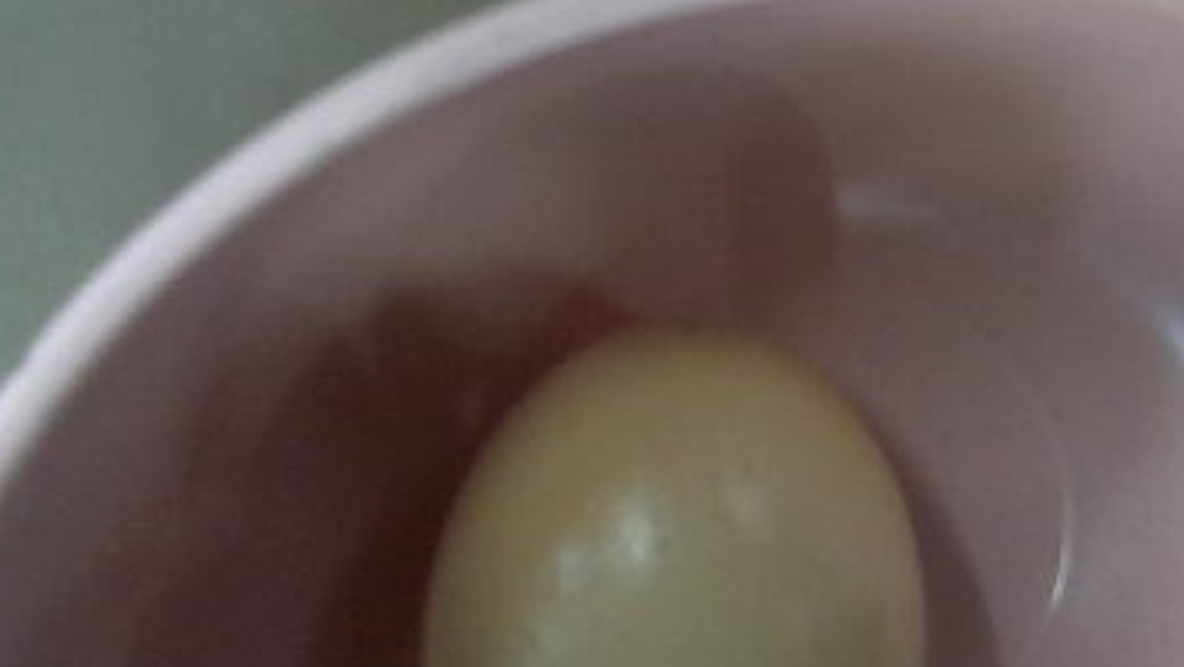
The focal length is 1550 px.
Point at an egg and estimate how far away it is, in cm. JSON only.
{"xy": [672, 638], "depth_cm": 12.1}
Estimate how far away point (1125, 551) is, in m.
0.155
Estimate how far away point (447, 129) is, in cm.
10.2
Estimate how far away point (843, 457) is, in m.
0.129
